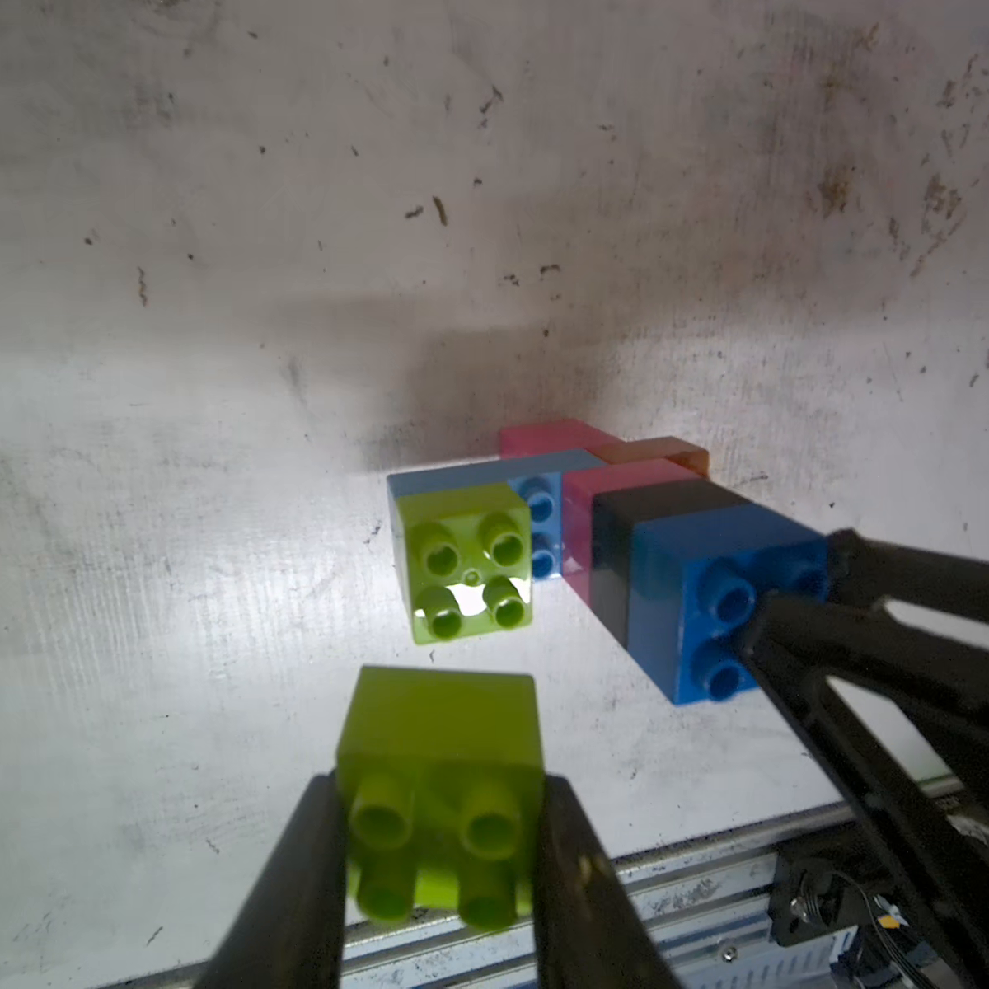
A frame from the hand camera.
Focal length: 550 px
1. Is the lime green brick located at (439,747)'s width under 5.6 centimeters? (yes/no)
yes
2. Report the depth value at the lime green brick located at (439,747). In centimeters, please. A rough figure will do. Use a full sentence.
Seen from the camera, the lime green brick located at (439,747) lies at a depth of 9 centimeters.
